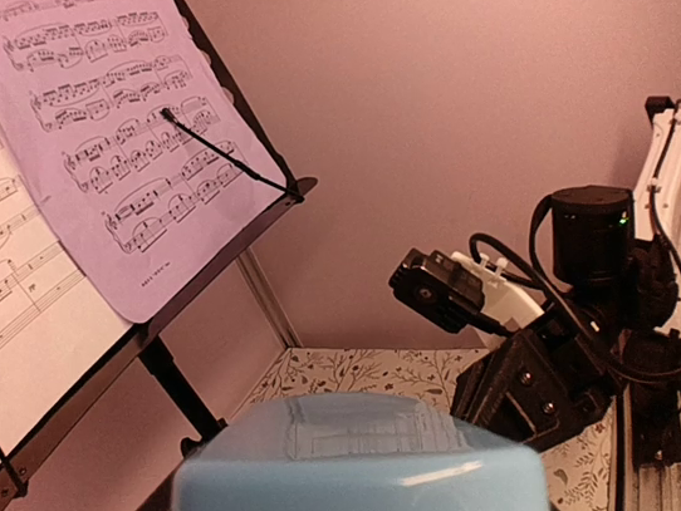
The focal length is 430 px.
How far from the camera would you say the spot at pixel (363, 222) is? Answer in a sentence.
In camera coordinates, the spot at pixel (363, 222) has a depth of 77.5 cm.
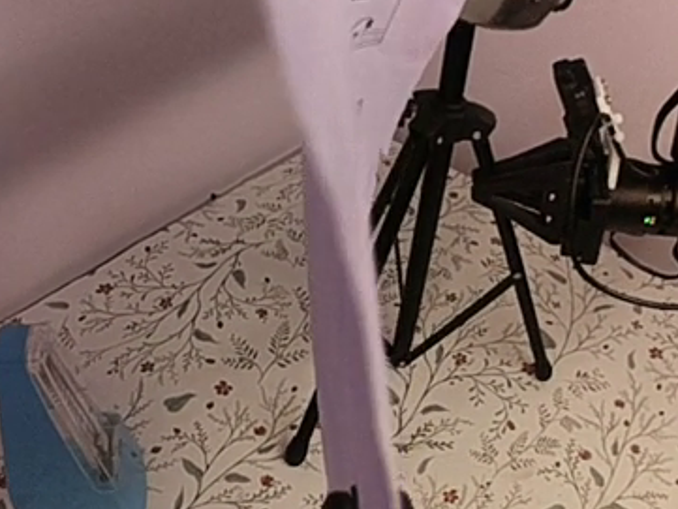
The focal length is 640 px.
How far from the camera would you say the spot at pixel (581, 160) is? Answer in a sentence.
In camera coordinates, the spot at pixel (581, 160) has a depth of 42.4 cm.
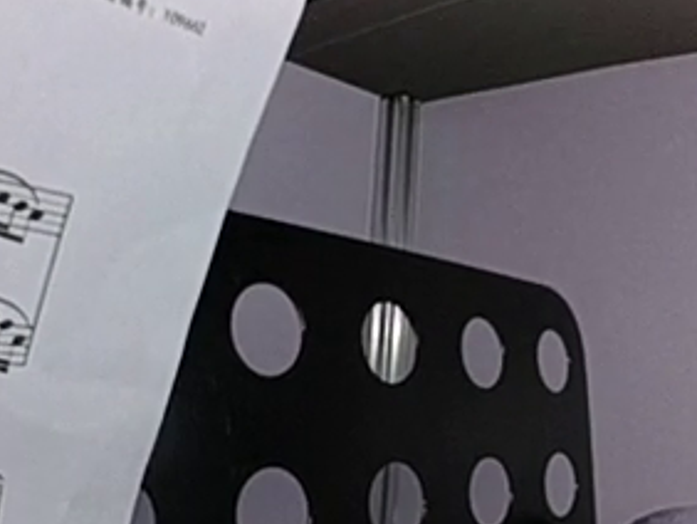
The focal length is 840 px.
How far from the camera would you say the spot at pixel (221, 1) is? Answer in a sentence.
In camera coordinates, the spot at pixel (221, 1) has a depth of 12.0 cm.
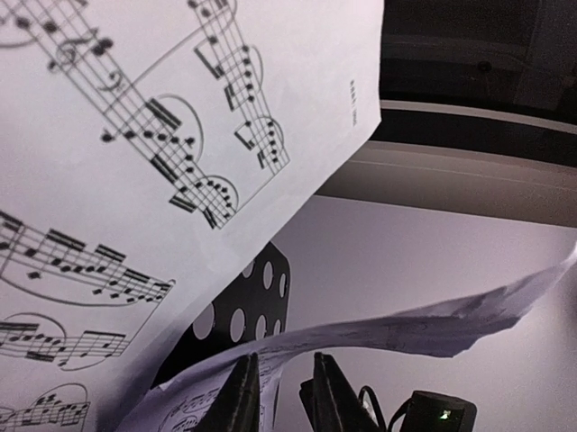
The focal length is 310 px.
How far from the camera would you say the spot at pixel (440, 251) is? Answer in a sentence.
In camera coordinates, the spot at pixel (440, 251) has a depth of 56.5 cm.
